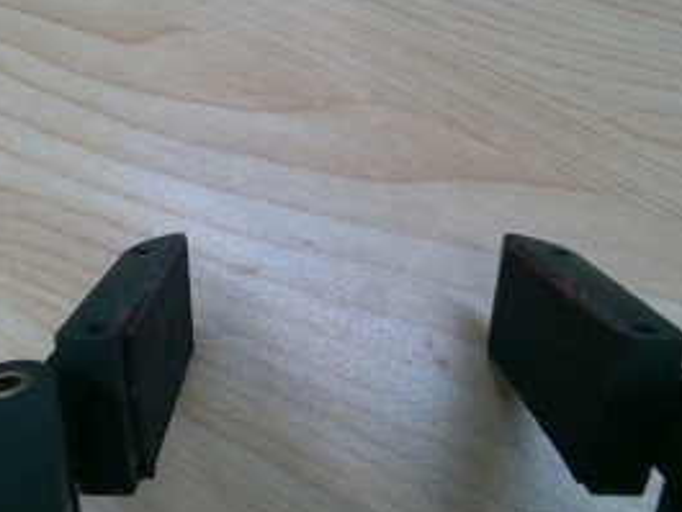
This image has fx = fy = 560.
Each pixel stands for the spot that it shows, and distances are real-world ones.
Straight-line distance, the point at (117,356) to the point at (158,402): 1.5 centimeters.
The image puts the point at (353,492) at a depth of 10.0 centimeters.
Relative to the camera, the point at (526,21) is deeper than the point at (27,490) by 11.3 centimeters.
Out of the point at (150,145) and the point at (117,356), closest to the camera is the point at (117,356).
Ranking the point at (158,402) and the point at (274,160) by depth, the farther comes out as the point at (274,160).
